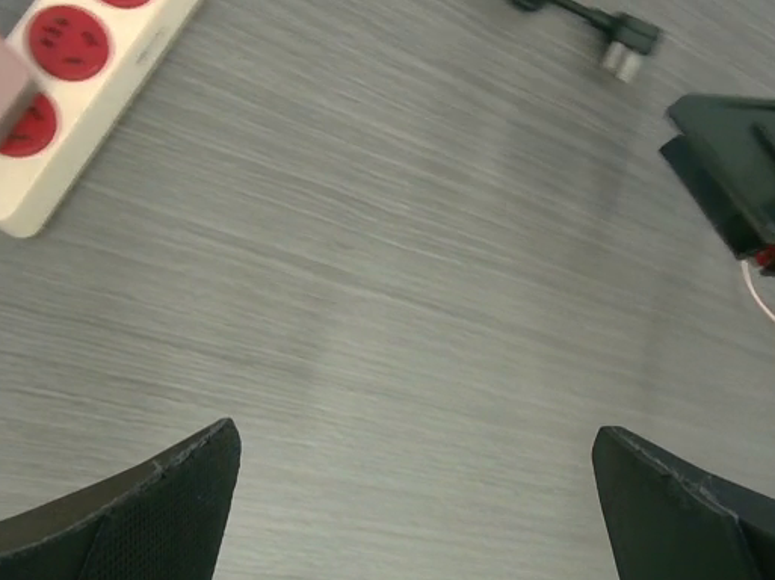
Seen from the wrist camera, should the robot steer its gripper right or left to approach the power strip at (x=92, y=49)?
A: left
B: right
A: left
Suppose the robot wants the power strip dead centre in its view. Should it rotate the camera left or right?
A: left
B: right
A: left
